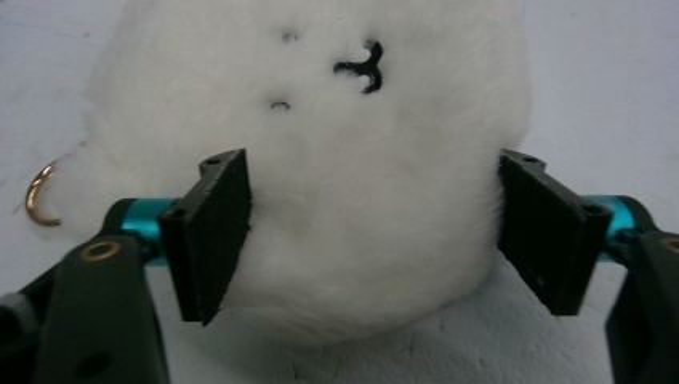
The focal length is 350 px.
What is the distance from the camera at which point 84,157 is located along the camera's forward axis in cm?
11.8

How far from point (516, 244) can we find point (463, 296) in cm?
2.1

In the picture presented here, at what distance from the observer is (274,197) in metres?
0.10

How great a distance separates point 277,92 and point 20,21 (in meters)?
0.15

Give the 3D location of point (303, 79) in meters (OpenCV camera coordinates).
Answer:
(-0.013, -0.041, 0.126)

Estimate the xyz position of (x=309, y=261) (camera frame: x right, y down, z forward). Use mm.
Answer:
(-8, 19, 93)

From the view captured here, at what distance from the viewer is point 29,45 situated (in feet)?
0.53

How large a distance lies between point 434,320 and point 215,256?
0.06 metres

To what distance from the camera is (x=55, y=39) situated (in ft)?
0.53

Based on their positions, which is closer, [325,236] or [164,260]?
[164,260]

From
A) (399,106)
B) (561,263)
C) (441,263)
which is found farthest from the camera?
(399,106)

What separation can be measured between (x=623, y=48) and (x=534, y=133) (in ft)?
0.17

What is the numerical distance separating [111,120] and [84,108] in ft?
0.09

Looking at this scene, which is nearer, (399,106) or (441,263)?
(441,263)

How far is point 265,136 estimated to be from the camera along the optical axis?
0.379 ft

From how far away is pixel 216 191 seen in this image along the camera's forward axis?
0.262 ft

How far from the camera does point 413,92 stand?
0.372 ft

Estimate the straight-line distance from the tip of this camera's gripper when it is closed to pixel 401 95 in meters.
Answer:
0.04

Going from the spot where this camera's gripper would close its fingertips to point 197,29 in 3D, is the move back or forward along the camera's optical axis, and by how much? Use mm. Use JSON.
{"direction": "forward", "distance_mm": 38}

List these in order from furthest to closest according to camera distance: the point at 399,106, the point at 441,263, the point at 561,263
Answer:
the point at 399,106
the point at 441,263
the point at 561,263

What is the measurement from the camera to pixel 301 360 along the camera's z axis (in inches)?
3.62

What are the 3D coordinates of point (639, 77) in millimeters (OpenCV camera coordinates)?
(105, -40, 120)

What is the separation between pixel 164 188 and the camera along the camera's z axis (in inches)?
4.28

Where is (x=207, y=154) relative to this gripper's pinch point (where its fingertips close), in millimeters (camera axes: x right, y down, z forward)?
(-52, -19, 1)

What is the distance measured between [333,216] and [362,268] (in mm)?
17

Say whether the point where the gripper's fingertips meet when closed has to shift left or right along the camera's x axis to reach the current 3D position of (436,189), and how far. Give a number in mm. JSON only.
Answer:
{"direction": "right", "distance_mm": 19}

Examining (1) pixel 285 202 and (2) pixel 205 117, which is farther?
(2) pixel 205 117
